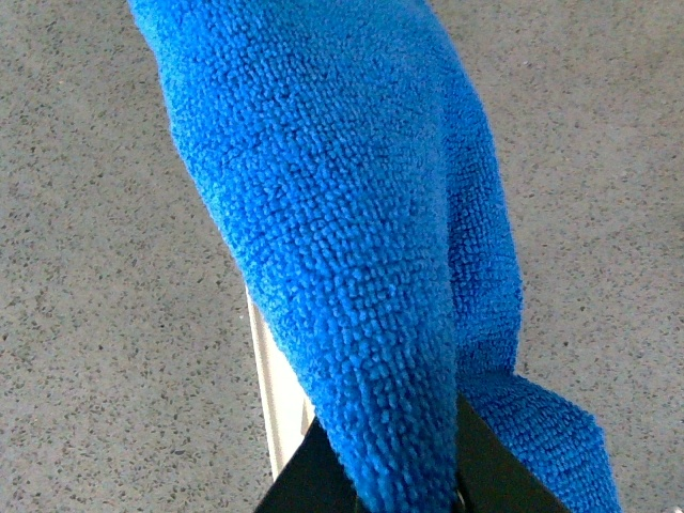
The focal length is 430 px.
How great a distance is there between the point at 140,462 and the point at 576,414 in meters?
0.22

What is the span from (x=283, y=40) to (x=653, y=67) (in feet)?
1.13

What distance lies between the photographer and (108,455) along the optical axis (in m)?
0.22

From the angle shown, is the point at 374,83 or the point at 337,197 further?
the point at 374,83

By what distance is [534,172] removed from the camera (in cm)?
28.2

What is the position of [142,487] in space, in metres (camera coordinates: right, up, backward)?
(-0.105, -0.119, -0.222)

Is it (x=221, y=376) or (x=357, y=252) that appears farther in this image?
(x=221, y=376)

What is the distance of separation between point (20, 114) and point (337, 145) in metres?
0.28

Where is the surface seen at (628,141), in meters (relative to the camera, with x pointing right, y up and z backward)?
(0.200, 0.084, -0.294)

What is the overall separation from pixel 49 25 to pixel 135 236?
6.14 inches

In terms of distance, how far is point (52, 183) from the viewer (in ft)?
0.83

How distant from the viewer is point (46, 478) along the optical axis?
0.22 metres

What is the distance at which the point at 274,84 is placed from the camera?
80 millimetres

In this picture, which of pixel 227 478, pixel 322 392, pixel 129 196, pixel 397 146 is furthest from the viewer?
pixel 129 196

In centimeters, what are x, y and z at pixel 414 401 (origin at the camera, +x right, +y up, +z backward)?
(1.1, -2.0, -6.3)

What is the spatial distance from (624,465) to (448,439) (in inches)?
9.93

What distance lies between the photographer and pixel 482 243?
0.13m

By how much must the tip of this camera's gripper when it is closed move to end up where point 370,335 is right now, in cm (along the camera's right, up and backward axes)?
(-0.5, 1.1, 3.8)

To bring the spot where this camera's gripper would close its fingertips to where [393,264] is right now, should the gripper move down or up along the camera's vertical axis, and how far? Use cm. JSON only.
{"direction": "up", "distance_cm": 2.1}

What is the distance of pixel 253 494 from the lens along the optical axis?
0.23m

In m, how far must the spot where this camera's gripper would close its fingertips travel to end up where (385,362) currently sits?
0.04

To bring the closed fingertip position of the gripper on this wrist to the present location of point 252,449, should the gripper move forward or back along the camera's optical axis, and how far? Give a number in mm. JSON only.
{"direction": "forward", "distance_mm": 129}

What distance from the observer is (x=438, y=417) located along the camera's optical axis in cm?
6.4

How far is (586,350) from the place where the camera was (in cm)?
26.0

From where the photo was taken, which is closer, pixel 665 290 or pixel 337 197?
pixel 337 197

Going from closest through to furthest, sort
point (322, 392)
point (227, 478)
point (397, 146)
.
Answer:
point (322, 392), point (397, 146), point (227, 478)

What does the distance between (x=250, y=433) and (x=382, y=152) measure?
198mm
